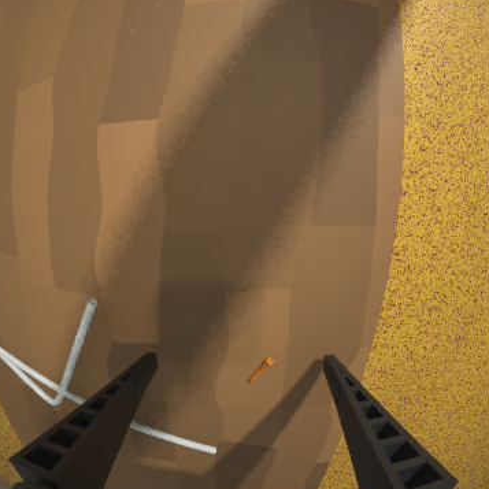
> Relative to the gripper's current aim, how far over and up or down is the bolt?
right by 13 mm, down by 5 mm
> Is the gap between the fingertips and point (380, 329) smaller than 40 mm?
no
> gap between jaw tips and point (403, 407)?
129 mm
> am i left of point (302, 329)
yes
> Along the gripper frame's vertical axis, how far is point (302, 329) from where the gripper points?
up by 20 mm
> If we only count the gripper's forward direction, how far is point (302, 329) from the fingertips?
5 mm
